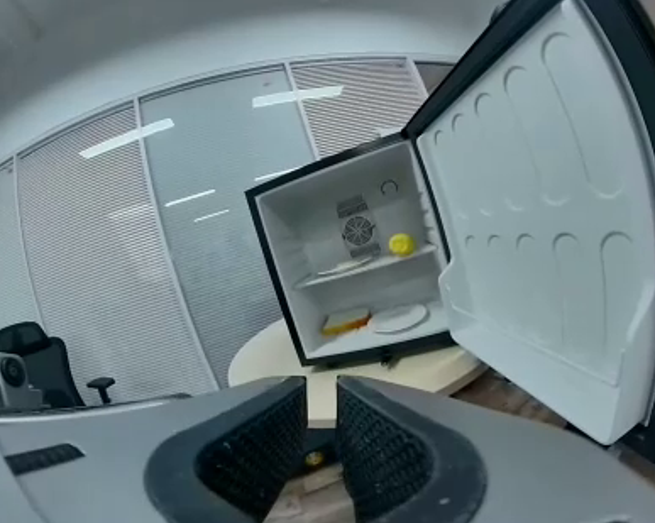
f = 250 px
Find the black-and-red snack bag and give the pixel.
I can't see the black-and-red snack bag here.
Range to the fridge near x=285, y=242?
Approximately 64cm.
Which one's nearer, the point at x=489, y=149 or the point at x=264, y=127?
That would be the point at x=489, y=149.
